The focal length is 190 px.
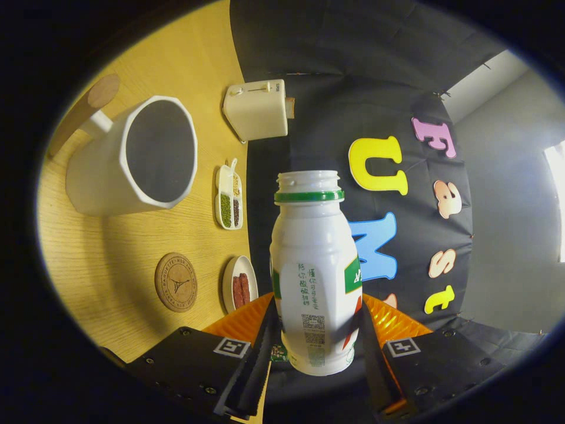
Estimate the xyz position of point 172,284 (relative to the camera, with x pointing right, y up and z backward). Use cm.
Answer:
(-18.0, -12.3, -24.8)

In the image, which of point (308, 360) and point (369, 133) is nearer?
point (308, 360)

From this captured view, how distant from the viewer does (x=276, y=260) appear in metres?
0.094

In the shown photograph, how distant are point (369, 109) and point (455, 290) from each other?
1.287 m

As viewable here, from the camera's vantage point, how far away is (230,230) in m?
0.550

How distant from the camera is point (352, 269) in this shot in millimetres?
90

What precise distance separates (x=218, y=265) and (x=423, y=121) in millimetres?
1231

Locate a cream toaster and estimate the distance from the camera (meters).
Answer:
(257, 109), 0.460 meters

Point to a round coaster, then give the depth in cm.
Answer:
(176, 281), 26.2 cm

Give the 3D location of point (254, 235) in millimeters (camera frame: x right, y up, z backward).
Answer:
(-119, -109, -795)

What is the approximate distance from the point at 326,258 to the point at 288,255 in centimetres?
1.8

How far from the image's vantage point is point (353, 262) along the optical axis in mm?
90

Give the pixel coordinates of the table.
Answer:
(115, 247)

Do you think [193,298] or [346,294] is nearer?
[346,294]

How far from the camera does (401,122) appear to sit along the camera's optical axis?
0.770m

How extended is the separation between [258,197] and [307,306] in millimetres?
735

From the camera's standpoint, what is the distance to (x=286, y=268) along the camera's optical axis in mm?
90

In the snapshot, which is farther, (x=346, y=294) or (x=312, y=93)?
(x=312, y=93)

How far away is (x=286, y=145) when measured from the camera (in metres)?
0.809

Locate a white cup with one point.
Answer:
[133, 155]

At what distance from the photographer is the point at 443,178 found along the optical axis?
2.411 feet
